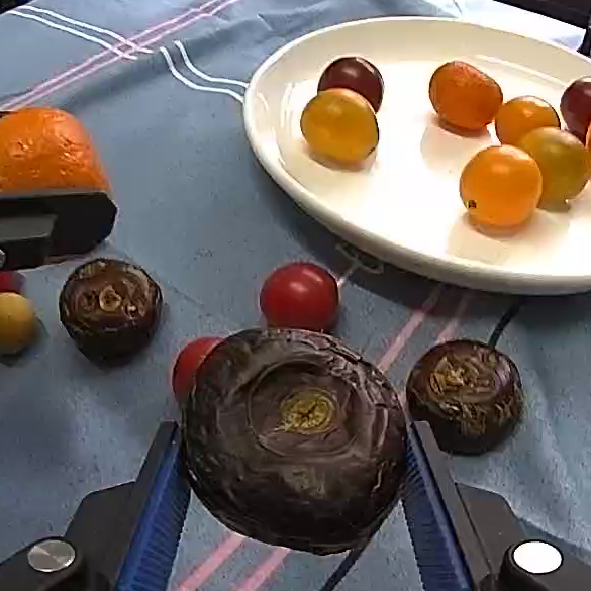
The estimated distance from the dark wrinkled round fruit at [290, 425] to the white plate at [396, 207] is 20.3 cm.
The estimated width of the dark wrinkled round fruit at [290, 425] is 4.2 cm.
